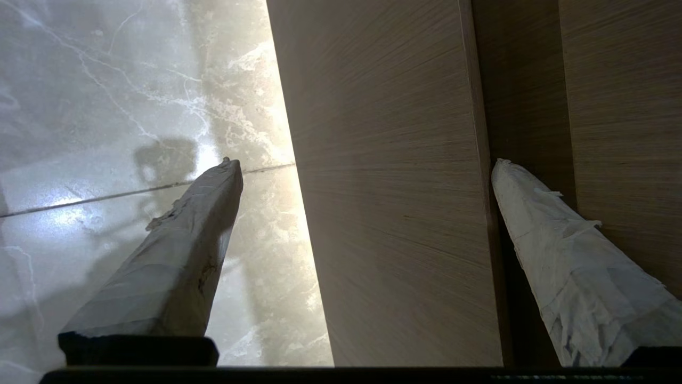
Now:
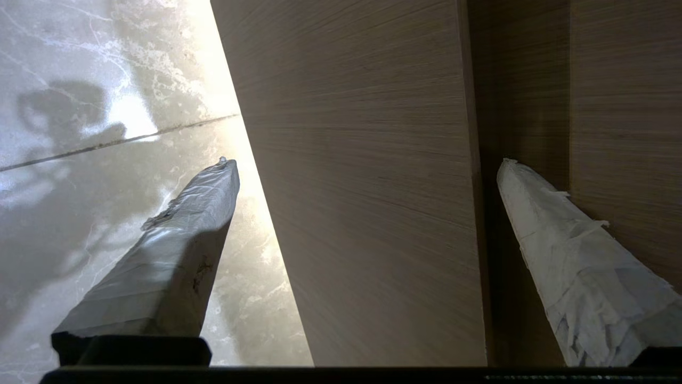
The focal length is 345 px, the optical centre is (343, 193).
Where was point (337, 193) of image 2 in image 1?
[369, 232]
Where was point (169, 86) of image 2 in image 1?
[240, 136]
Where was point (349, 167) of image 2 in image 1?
[380, 205]
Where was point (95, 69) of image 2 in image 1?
[182, 120]
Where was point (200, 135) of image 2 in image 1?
[261, 180]
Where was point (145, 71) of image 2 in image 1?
[221, 122]
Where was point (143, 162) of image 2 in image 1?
hidden
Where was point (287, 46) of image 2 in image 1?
[333, 96]
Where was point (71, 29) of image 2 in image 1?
[169, 88]
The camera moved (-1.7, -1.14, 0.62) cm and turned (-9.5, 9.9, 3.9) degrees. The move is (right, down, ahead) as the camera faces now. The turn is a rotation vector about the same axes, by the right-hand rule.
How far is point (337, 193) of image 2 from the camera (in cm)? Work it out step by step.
Same point in image 1: (369, 232)
Lens distortion: small
With the camera's turn undone = (369, 232) rotated by (9.5, -9.9, -3.9) degrees = (310, 175)
Parallax in x = 310 - 337 = -27 px
Pixels from centre = 310 - 343 = -33 px
Depth = (focal length · move right - pixels from centre · move ahead) / parallax = (345 · (-1.7) - (-33) · 0.62) / (-27) = (-586.5 - (-20.46)) / (-27) = -566.04 / (-27) = 21.0 cm
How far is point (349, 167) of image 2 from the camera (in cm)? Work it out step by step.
Same point in image 1: (380, 205)
Lens distortion: small
With the camera's turn undone = (380, 205) rotated by (9.5, -9.9, -3.9) degrees = (319, 147)
Parallax in x = 319 - 349 = -30 px
Pixels from centre = 319 - 343 = -24 px
Depth = (focal length · move right - pixels from centre · move ahead) / parallax = (345 · (-1.7) - (-24) · 0.62) / (-30) = (-586.5 - (-14.88)) / (-30) = -571.62 / (-30) = 19.1 cm
